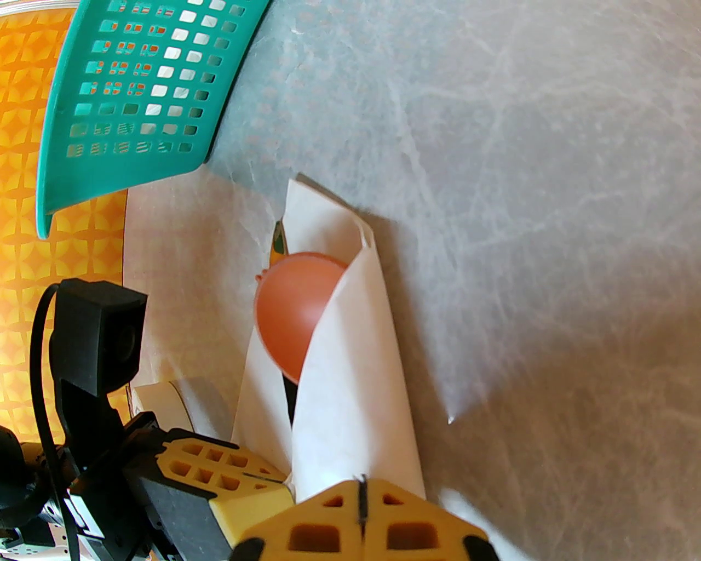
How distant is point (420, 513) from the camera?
7.0cm

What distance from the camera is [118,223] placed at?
0.517 meters

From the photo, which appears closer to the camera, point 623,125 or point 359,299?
point 623,125

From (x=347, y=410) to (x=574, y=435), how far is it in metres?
0.055

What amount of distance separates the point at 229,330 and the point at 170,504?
9.7 cm

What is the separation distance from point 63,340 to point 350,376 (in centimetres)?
12.7

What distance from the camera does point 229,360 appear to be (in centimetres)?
19.0

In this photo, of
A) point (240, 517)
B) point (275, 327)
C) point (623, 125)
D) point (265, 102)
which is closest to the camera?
point (623, 125)

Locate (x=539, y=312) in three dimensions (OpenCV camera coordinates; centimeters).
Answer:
(4.1, 0.2, 7.4)

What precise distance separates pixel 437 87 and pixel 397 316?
66mm

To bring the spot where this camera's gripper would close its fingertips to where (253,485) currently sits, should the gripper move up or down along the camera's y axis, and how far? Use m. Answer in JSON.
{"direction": "down", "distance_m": 0.029}

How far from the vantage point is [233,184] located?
0.572 feet

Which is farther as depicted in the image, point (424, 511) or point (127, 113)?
point (127, 113)

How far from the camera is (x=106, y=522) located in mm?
105

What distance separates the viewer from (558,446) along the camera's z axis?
0.232 ft

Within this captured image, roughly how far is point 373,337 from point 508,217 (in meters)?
0.043

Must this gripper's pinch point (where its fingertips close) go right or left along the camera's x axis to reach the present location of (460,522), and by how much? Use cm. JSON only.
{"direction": "right", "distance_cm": 2.0}

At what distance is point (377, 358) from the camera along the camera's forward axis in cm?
8.7

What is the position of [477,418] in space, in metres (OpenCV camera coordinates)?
(0.031, 0.030, 0.087)

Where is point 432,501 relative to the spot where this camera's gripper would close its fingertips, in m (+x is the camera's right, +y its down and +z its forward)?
(0.021, 0.011, 0.008)

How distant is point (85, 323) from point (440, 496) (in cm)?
14.5

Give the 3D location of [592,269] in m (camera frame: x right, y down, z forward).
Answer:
(0.049, -0.007, 0.064)

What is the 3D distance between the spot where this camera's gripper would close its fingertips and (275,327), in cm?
5.1

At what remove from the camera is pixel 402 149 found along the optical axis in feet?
0.321

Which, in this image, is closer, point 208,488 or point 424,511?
point 424,511

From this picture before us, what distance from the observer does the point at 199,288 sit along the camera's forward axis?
0.711 ft

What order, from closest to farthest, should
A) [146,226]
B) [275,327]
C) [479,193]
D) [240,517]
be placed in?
1. [479,193]
2. [275,327]
3. [240,517]
4. [146,226]
